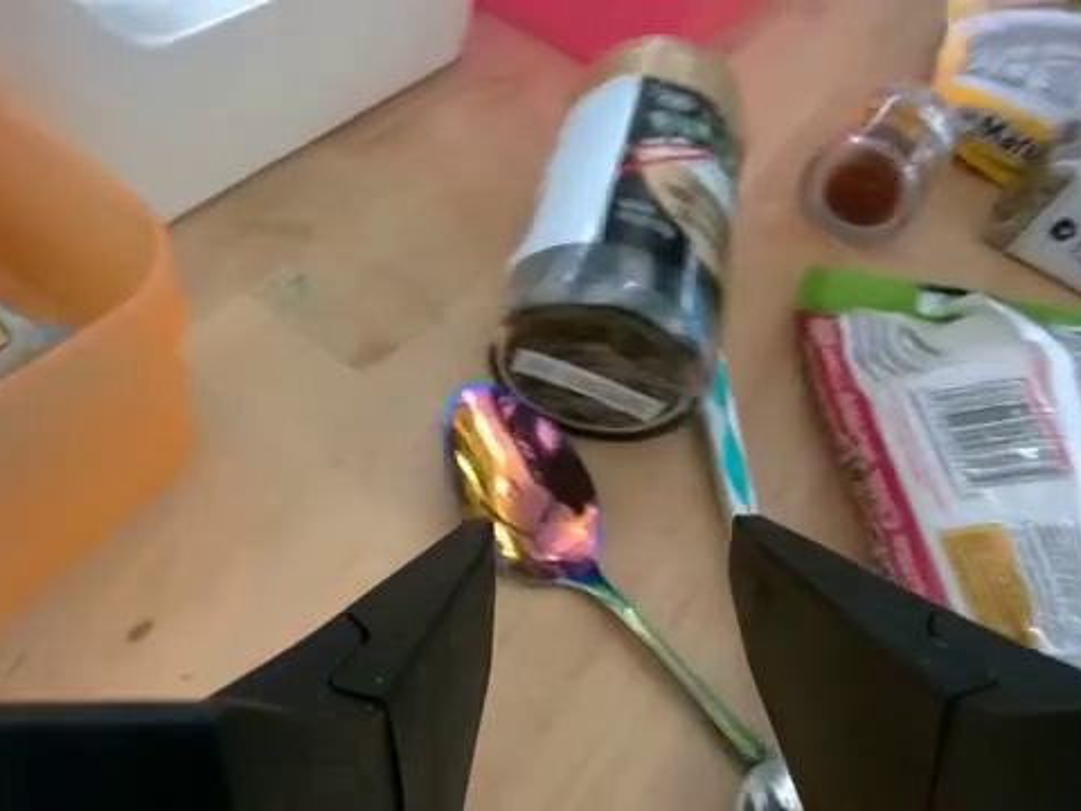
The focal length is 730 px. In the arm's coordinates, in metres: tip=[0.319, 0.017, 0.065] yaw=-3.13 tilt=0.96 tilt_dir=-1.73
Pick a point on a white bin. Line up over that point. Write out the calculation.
White bin: at (190, 88)
Spot straight below the gripper: (513, 665)
Error right in the image ≈ -0.096 m
Error up in the image ≈ 0.130 m
Image right, in the arm's axes = (cos(yaw), sin(yaw)) = (cos(-3.13), sin(-3.13)) = (-1.000, -0.012)
Image up, in the arm's axes = (-sin(yaw), cos(yaw)) = (0.012, -1.000)
Move = error right × image right + error up × image up = -0.096 × (-1.000, -0.012) + 0.130 × (0.012, -1.000) = (0.098, -0.129) m
New position = tip + move = (0.319, 0.017) + (0.098, -0.129) = (0.417, -0.112) m
Length of the move = √(0.098² + (-0.129)²) = 0.162 m
Lined up before the move (within 0.02 m)? 0.162 ≥ 0.02, so no
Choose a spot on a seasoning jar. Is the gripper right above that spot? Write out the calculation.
Seasoning jar: at (872, 172)
Spot straight below the gripper: (513, 665)
Error right in the image ≈ 0.116 m
Error up in the image ≈ 0.162 m
Image right, in the arm's axes = (cos(yaw), sin(yaw)) = (cos(-3.13), sin(-3.13)) = (-1.000, -0.012)
Image up, in the arm's axes = (-sin(yaw), cos(yaw)) = (0.012, -1.000)
Move = error right × image right + error up × image up = 0.116 × (-1.000, -0.012) + 0.162 × (0.012, -1.000) = (-0.114, -0.163) m
New position = tip + move = (0.319, 0.017) + (-0.114, -0.163) = (0.205, -0.146) m
Length of the move = √((-0.114)² + (-0.163)²) = 0.199 m
Lined up (within 0.02 m)? 0.199 ≥ 0.02, so no
